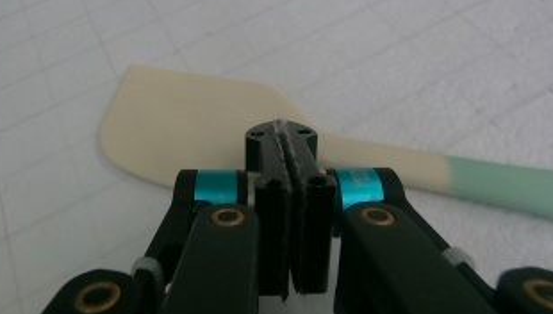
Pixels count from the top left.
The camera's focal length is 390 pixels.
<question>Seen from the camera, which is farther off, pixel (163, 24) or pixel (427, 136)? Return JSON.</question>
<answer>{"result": "pixel (163, 24)"}</answer>
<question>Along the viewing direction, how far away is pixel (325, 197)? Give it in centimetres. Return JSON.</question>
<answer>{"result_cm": 7.3}</answer>
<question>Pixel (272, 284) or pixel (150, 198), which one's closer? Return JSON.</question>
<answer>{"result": "pixel (272, 284)"}</answer>
